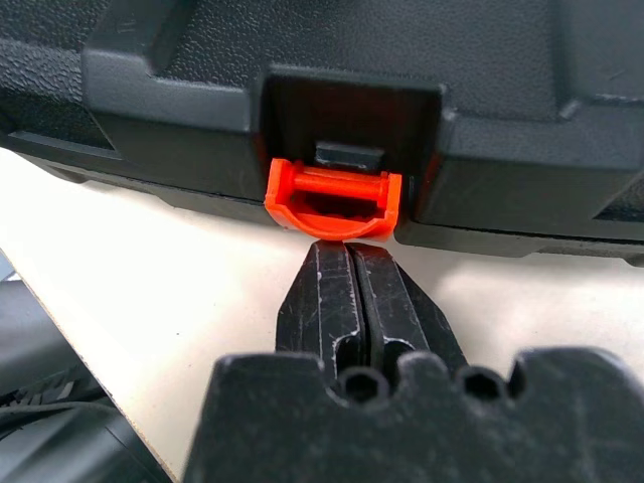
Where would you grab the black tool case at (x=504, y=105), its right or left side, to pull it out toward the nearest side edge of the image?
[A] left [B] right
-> B
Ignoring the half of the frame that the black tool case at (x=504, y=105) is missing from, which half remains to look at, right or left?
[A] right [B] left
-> A
